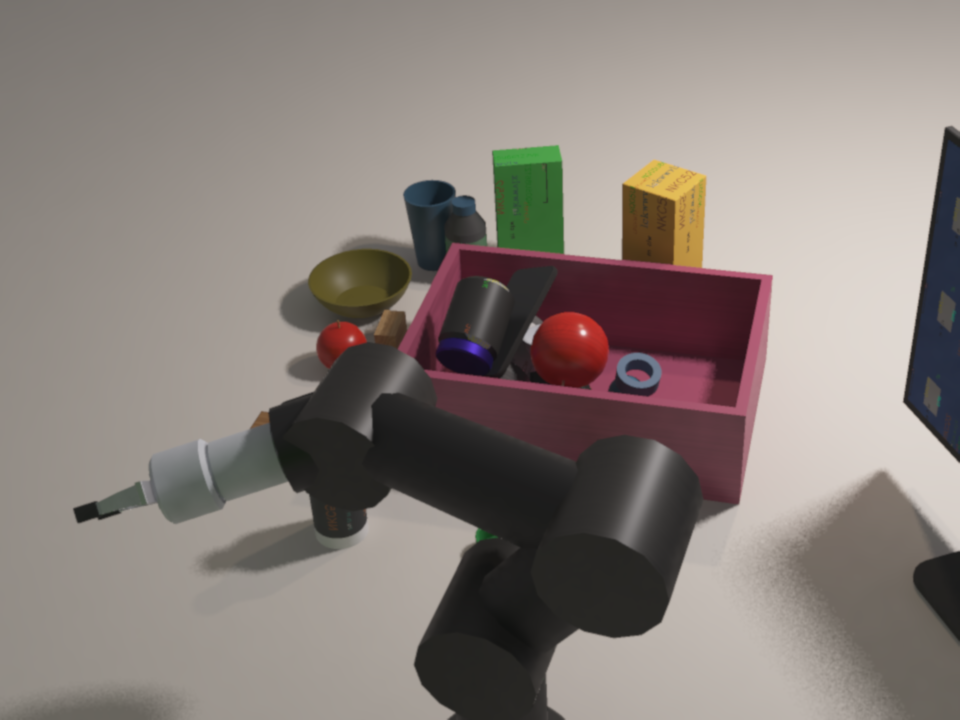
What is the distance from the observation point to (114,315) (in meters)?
1.893

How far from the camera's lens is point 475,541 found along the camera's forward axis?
150.5 cm

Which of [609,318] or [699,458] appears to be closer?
[699,458]

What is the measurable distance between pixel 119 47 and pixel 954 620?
1772mm

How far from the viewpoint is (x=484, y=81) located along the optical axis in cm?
237.8

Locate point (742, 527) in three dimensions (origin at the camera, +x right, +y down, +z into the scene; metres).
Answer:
(0.271, 0.173, 1.520)

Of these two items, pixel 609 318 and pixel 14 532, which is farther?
pixel 609 318

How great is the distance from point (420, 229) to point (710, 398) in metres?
0.452

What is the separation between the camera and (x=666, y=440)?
1.522 m

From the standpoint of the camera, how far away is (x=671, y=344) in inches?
69.14

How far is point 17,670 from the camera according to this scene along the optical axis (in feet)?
4.640

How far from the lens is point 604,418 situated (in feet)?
5.007

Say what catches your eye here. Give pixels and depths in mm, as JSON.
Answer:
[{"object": "cup", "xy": [429, 220], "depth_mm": 1881}, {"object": "box", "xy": [529, 198], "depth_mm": 1845}]

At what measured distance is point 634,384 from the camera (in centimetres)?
162.8

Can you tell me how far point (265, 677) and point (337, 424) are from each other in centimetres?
32.8

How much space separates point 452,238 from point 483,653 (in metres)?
0.841

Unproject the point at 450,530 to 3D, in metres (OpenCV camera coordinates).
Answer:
(-0.031, 0.178, 1.539)

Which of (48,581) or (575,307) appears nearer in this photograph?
(48,581)
